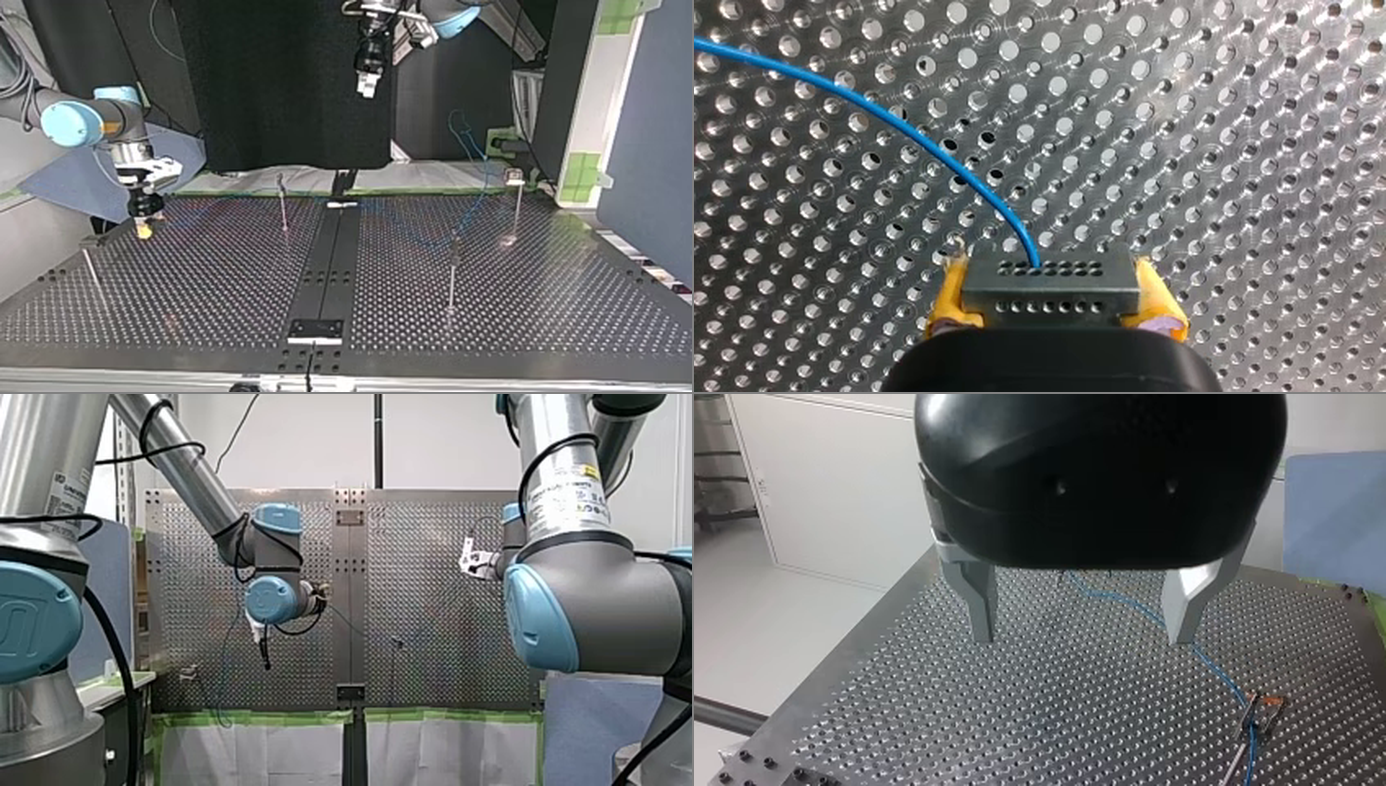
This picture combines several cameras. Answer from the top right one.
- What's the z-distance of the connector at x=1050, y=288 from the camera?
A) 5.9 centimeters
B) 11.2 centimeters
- B
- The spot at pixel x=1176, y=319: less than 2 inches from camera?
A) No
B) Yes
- A
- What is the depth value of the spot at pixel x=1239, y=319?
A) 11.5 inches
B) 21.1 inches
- A
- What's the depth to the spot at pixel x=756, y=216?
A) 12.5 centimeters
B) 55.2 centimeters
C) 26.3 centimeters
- C
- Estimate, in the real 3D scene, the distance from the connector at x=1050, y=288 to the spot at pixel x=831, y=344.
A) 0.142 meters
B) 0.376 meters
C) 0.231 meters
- C
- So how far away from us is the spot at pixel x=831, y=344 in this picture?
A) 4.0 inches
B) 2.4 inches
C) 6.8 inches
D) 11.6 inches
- D
